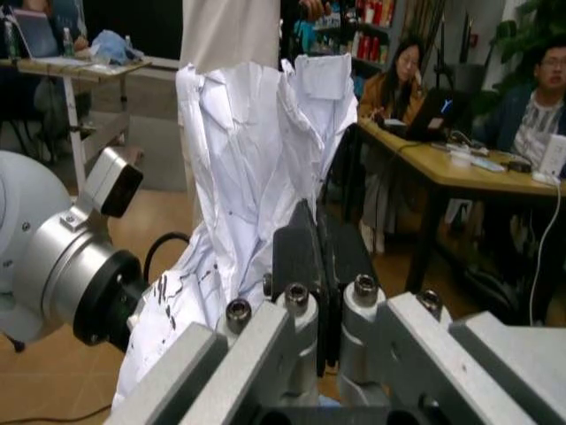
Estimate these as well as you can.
true distance pixel (387, 212) to pixel (399, 152) (m) = 0.64
pixel (386, 168) distance from viewpoint (m) = 1.95
pixel (61, 367)–pixel (483, 32) distance (m) = 3.69
direct distance pixel (158, 123)–pixel (542, 35) (m) = 3.91
closer: pixel (387, 212) or pixel (158, 123) = pixel (387, 212)
pixel (542, 35) z distance from camera (m) = 1.95
